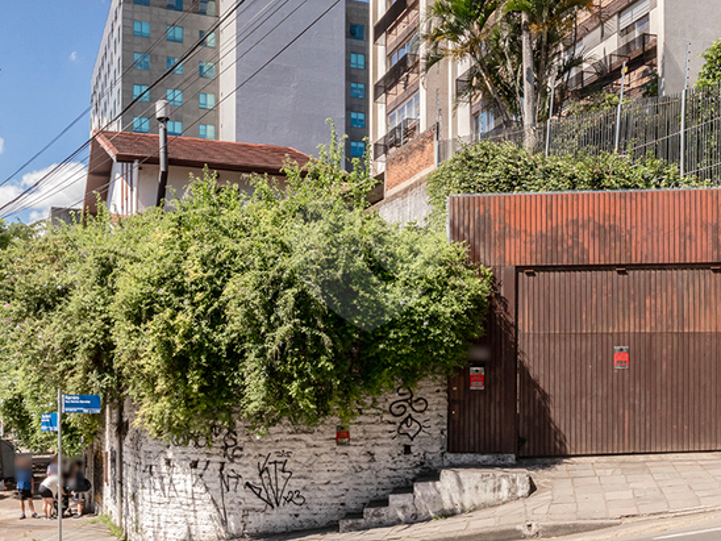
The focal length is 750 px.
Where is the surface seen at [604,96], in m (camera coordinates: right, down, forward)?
(6.92, -4.93, 21.08)

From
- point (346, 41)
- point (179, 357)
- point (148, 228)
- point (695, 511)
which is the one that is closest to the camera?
point (695, 511)

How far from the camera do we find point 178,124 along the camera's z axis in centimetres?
5769

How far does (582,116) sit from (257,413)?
32.2 feet

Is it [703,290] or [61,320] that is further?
[61,320]

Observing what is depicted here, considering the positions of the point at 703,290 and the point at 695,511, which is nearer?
the point at 695,511

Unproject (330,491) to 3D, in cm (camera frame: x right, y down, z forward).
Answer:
(-49, 363, 1231)

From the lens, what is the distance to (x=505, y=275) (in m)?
12.8

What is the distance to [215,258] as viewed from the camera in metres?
11.9

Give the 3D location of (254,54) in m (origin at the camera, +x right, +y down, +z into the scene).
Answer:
(-7.40, -15.07, 52.21)

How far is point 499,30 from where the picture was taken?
1949cm

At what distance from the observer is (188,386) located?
11.6m

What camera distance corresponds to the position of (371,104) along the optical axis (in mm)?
41088

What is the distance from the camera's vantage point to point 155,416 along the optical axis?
11.9m

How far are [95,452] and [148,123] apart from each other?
139ft

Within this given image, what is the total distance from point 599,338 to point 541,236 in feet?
6.52

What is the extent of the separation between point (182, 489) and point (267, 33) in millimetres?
43804

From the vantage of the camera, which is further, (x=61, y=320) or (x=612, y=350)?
(x=61, y=320)

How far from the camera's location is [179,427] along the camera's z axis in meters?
12.1

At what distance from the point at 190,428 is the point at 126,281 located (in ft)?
8.76

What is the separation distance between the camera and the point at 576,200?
12791 millimetres

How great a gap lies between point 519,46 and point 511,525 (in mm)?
14442

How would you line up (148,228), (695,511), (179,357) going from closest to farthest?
(695,511), (179,357), (148,228)
